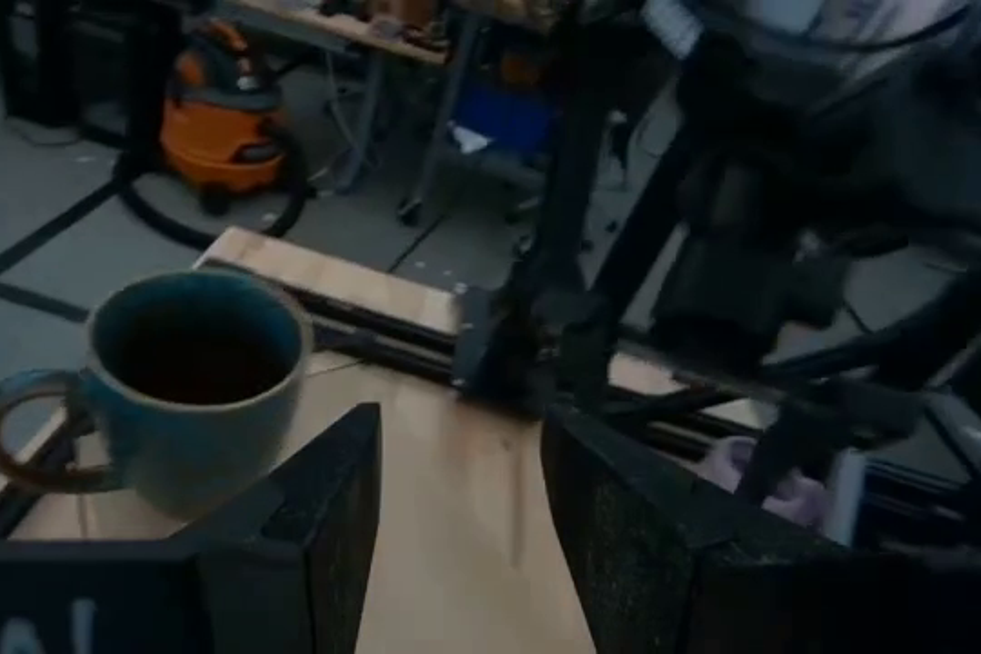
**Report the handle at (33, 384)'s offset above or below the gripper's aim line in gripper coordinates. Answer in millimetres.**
down: 46

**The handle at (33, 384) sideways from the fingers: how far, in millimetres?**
left: 169

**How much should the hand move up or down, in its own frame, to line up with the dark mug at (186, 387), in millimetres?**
down: 84

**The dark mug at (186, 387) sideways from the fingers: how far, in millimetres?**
left: 139

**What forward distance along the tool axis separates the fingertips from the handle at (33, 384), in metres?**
0.121

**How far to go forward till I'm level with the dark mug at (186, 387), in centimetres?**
19.8

